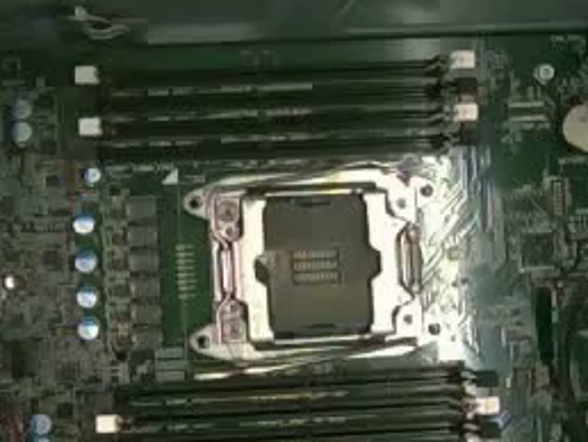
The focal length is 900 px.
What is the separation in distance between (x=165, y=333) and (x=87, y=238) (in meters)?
0.049

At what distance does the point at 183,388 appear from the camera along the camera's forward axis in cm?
35.3

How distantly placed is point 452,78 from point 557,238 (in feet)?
0.260

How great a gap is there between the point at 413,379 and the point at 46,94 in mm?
186

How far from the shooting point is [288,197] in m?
0.363

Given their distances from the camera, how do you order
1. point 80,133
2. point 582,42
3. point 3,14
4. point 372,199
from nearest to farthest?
point 3,14 → point 80,133 → point 372,199 → point 582,42

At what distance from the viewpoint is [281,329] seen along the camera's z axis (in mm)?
360

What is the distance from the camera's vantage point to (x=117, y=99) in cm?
35.1

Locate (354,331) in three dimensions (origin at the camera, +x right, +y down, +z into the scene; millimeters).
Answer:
(23, 44, 364)

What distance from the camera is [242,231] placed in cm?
35.7

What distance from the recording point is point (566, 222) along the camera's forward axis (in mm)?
385

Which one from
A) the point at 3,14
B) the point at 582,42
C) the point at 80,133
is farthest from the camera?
the point at 582,42

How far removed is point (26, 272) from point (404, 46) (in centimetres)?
17.6

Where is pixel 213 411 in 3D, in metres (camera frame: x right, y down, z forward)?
(-0.032, 0.076, 0.354)

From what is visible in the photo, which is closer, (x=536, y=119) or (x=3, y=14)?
(x=3, y=14)

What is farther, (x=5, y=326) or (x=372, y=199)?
(x=372, y=199)

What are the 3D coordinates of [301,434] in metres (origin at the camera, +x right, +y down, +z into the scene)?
(0.003, 0.085, 0.360)

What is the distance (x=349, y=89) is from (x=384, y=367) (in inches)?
4.42

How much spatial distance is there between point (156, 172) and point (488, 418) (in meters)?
0.165

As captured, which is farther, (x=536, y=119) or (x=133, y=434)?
(x=536, y=119)

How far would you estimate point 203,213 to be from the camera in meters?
0.358

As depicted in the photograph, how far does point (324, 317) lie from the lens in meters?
0.363

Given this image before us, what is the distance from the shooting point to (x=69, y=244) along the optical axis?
349mm
